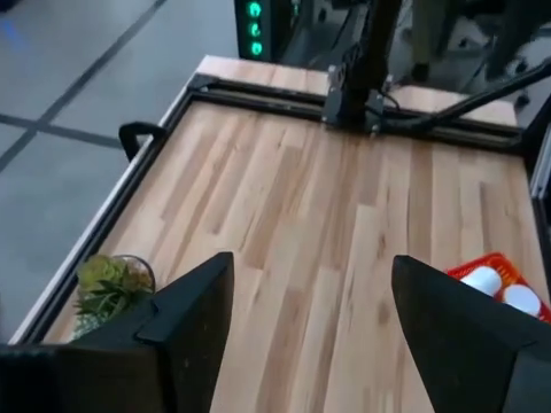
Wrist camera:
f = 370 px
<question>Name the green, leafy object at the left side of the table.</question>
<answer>a small plant</answer>
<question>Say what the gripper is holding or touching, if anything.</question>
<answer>nothing</answer>
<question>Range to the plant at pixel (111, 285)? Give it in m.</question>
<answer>Somewhere near 0.476m.</answer>
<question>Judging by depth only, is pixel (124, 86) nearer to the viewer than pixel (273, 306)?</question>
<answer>no</answer>
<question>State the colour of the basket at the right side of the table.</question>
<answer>The basket is red.</answer>
